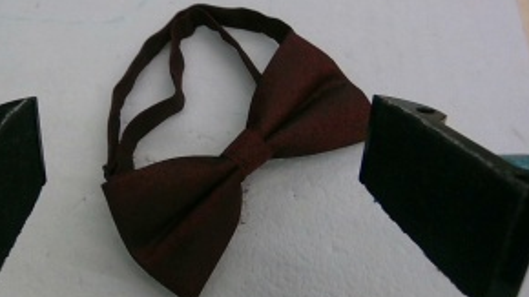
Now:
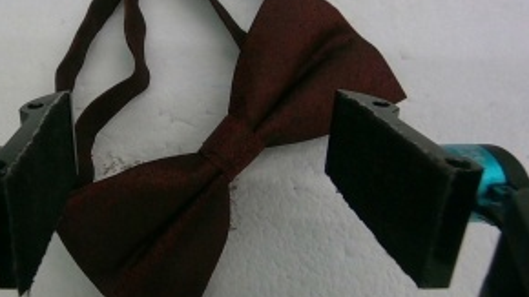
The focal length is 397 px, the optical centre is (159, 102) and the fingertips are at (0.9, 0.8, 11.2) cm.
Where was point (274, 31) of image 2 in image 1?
[284, 70]
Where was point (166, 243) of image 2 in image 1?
[192, 220]
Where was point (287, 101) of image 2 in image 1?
[292, 122]
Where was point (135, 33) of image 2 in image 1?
[177, 66]
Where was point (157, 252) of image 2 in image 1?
[182, 227]
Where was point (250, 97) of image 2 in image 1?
[263, 115]
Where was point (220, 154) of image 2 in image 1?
[238, 153]
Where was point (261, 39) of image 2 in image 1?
[274, 75]
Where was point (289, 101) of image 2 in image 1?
[293, 122]
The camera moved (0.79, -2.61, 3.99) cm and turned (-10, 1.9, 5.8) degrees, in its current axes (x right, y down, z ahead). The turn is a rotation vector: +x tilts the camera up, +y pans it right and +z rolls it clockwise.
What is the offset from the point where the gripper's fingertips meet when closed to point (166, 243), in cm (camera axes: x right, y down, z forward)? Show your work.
Same point in image 1: (192, 220)
Lens distortion: small
Corrected for the turn = (192, 220) rotated by (10, -1.9, -5.8) degrees = (186, 144)
Disparity in y = 144 − 243 = -99 px
Pixels from centre = 144 − 102 = 42 px
Depth = (focal length × move down − pixels from centre × move ahead) / disparity = (397 × (-2.61) − 42 × 3.99) / (-99) = (-1036.17 − 167.58) / (-99) = -1203.75 / (-99) = 12.2 cm
Right of the camera = (x − centre x) × depth / focal length = (166 − 159) × 12.2 / 397 = 0.2 cm
Down from the camera = (y − centre y) × depth / focal length = (243 − 102) × 12.2 / 397 = 4.3 cm
From the fingertips = (right, down, depth) − fingertips = (0.2, 4.3, 12.2) − (0.9, 0.8, 11.2) = (-0.7, 3.5, 1.0) cm
Between the fingers? no
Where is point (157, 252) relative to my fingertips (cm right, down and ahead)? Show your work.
Same point in image 1: (182, 227)
Lens distortion: small
Corrected for the turn = (182, 227) rotated by (10, -1.9, -5.8) degrees = (177, 152)
Disparity in y = 152 − 252 = -100 px
Pixels from centre = 152 − 102 = 50 px
Depth = (focal length × move down − pixels from centre × move ahead) / disparity = (397 × (-2.61) − 50 × 3.99) / (-100) = (-1036.17 − 199.5) / (-100) = -1235.67 / (-100) = 12.4 cm
Right of the camera = (x − centre x) × depth / focal length = (157 − 159) × 12.4 / 397 = -0.1 cm
Down from the camera = (y − centre y) × depth / focal length = (252 − 102) × 12.4 / 397 = 4.7 cm
From the fingertips = (right, down, depth) − fingertips = (-0.1, 4.7, 12.4) − (0.9, 0.8, 11.2) = (-1.0, 3.9, 1.2) cm
Between the fingers? no
